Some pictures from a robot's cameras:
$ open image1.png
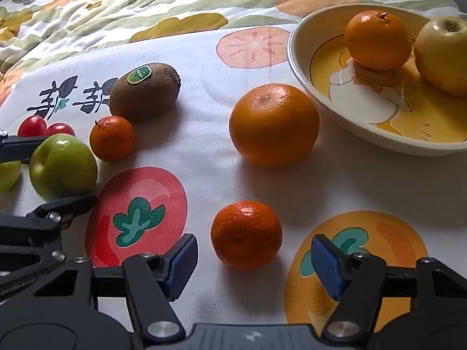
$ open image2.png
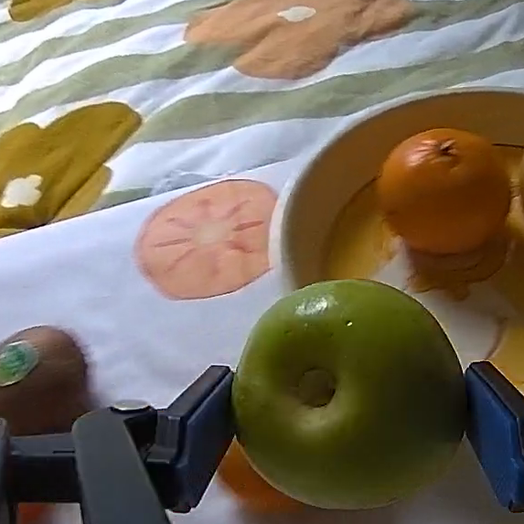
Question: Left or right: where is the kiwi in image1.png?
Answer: left

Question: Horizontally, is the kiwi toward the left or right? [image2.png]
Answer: left

